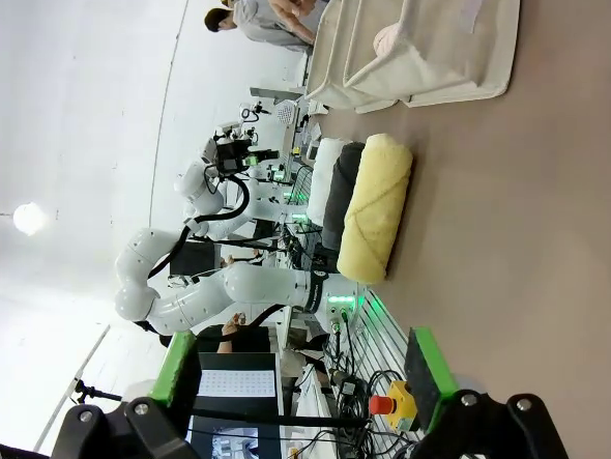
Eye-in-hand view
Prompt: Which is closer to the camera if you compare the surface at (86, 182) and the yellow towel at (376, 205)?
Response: the yellow towel at (376, 205)

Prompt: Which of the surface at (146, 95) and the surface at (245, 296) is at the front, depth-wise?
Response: the surface at (245, 296)

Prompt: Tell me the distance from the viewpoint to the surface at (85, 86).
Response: 3.72 m

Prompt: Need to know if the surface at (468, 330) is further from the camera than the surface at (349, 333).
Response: no

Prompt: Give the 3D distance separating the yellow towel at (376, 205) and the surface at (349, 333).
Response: 0.64 m

